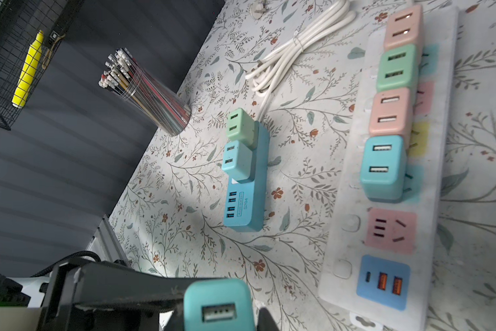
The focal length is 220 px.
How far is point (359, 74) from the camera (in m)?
0.30
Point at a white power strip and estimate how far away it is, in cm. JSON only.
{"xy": [352, 243], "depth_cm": 21.1}
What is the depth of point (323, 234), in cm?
25.9
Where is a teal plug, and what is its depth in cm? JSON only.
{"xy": [383, 165], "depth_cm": 17.6}
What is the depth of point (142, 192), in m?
0.57
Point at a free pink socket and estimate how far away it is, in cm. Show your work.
Location: (390, 224)
Opposite edges: (388, 250), (393, 210)
Size in pixels = √((393 - 388)² + (250 - 210)²) = 40 px
Actual size ≈ 3.3 cm
Distance from the camera = focal length · actual size / size in pixels = 220 · 3.3 / 40 = 18.1 cm
